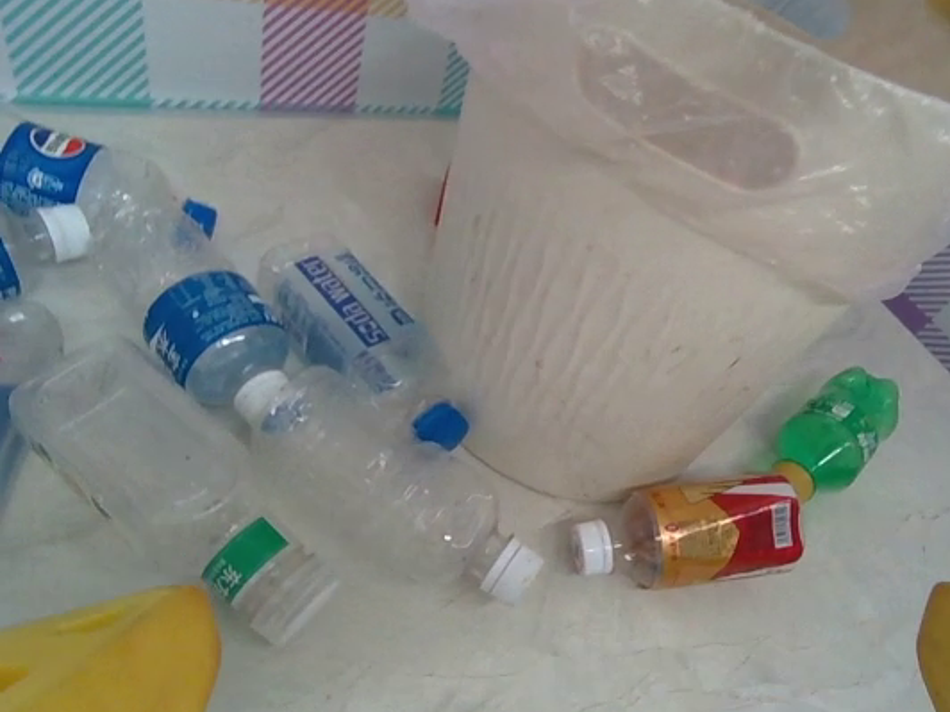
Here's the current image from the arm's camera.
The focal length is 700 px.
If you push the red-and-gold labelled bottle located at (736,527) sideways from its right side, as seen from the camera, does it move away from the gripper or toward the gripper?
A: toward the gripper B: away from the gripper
A

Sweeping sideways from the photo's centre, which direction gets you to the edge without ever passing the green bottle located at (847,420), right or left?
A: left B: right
A

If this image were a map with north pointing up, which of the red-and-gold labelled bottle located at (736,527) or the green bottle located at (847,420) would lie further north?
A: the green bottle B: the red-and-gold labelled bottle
A

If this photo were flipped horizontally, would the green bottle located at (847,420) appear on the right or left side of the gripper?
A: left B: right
A

